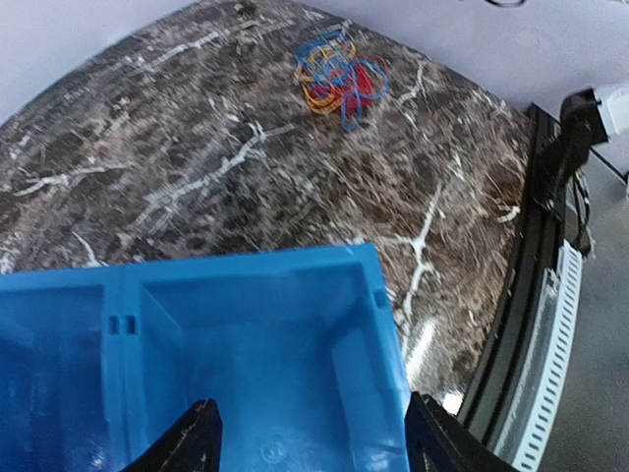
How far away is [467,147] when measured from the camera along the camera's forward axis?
1.428 feet

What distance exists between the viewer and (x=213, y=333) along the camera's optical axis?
0.27m

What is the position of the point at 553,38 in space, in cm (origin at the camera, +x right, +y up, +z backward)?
(46.3, 37.1, -43.4)

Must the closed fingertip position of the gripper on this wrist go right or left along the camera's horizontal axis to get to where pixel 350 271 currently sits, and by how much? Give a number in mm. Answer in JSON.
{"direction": "right", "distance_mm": 25}

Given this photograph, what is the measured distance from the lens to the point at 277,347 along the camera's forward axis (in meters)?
0.27

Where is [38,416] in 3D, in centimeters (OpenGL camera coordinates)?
(-23.6, -15.8, -20.2)

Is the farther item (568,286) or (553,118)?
(553,118)

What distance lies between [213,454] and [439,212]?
0.35 meters

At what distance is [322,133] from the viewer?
0.40 metres

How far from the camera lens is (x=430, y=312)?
307 millimetres

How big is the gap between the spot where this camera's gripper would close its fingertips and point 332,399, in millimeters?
184

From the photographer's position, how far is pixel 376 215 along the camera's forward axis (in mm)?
353

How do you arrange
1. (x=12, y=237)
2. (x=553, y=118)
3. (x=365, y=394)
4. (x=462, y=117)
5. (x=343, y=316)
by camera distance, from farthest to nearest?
(x=553, y=118), (x=462, y=117), (x=12, y=237), (x=343, y=316), (x=365, y=394)

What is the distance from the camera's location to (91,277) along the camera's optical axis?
0.17 m

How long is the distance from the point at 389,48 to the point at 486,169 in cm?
30.0

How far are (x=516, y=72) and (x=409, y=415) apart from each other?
2.335ft

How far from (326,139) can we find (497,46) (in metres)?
0.45

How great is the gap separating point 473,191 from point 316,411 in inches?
12.66

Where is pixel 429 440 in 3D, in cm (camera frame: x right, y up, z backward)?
(2.9, -4.8, -6.6)

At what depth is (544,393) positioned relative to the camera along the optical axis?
0.894 feet

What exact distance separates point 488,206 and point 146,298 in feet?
1.29

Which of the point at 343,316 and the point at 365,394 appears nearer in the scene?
the point at 365,394

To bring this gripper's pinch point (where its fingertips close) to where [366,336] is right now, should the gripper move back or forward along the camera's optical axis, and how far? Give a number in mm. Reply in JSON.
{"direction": "forward", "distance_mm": 104}

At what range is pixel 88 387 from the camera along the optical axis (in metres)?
0.23

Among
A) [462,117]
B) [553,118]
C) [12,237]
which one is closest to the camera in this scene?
[12,237]

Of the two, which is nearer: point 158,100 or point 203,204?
point 203,204

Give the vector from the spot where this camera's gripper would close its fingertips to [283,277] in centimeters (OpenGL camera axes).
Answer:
(-1.6, 3.0, -10.5)
